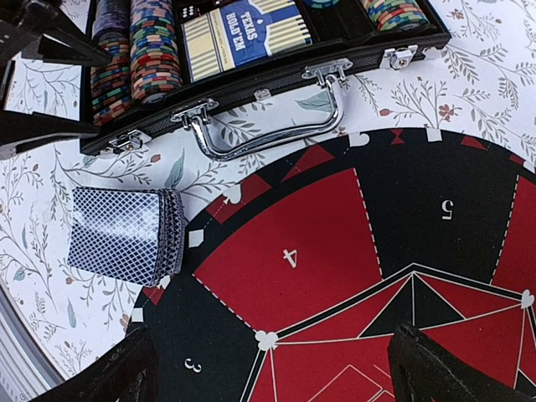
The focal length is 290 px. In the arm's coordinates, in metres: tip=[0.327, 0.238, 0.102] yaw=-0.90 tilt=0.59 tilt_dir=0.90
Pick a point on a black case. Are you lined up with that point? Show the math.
Black case: at (358, 39)
Spot straight below the gripper: (293, 295)
Gap right in the image: about 0.054 m
Gap up in the image: about 0.164 m
Image right, in the arm's axes = (cos(yaw), sin(yaw)) = (cos(-0.90), sin(-0.90)) = (0.622, -0.783)
Image up, in the arm's axes = (-sin(yaw), cos(yaw)) = (0.783, 0.622)
Move = gap right * image right + gap up * image up = 0.054 * (0.622, -0.783) + 0.164 * (0.783, 0.622) = (0.162, 0.060) m
Goal = tip + move = (0.327, 0.238) + (0.162, 0.060) = (0.489, 0.298) m
Distance to move = sqrt(0.162^2 + 0.060^2) = 0.173 m
Lined up (within 0.02 m)? 0.173 >= 0.02, so no
